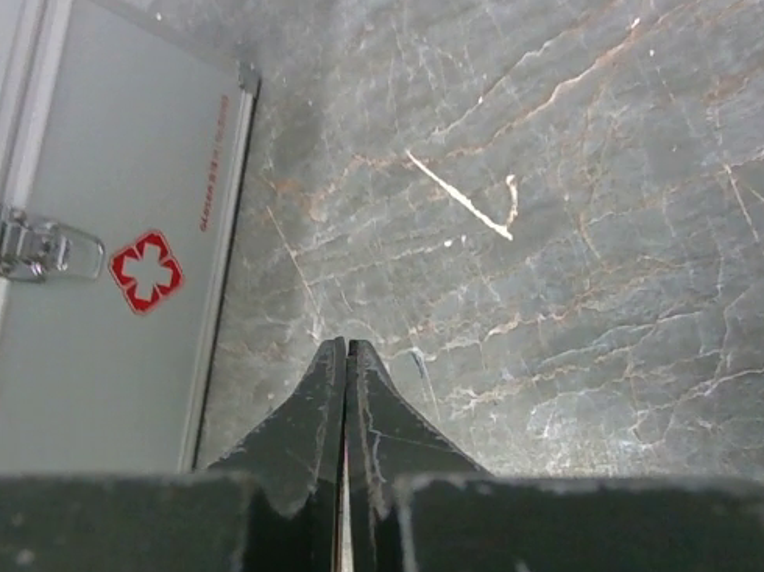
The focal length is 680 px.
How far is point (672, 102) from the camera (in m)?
0.221
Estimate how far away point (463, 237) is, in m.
0.265
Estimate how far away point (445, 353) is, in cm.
26.0
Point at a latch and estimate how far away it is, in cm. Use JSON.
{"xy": [19, 247], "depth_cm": 27.3}
